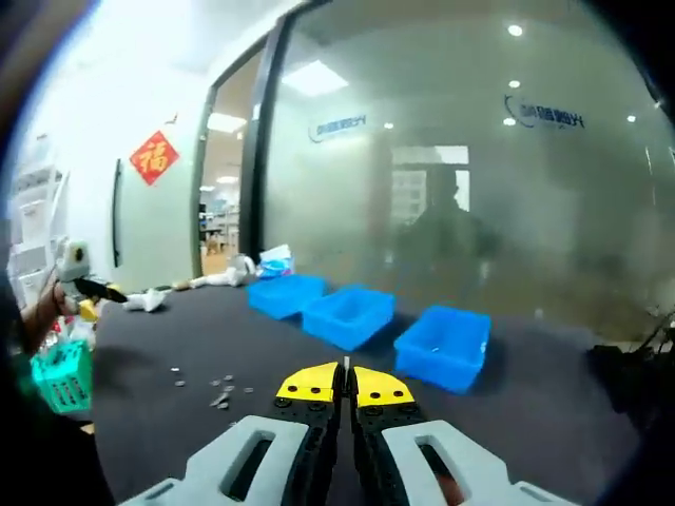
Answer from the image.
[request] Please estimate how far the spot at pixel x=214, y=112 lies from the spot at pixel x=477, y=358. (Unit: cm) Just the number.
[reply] 220
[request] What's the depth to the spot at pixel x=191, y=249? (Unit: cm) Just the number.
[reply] 147
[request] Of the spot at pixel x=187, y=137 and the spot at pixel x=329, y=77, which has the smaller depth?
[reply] spot at pixel x=329, y=77
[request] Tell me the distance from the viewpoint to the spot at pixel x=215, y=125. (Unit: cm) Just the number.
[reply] 140
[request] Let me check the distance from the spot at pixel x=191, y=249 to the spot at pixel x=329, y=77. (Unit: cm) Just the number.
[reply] 157
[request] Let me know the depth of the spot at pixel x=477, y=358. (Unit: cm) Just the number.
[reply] 23
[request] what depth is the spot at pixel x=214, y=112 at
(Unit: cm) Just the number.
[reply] 134
